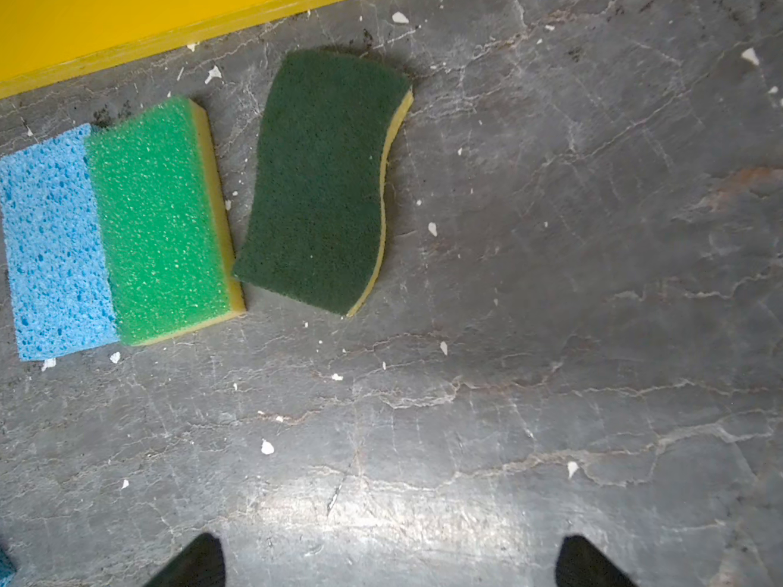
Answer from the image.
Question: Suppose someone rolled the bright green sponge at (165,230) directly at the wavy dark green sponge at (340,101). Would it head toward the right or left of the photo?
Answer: right

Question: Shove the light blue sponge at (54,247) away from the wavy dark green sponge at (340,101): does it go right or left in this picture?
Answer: left

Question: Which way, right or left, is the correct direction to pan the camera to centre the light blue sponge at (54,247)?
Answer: left

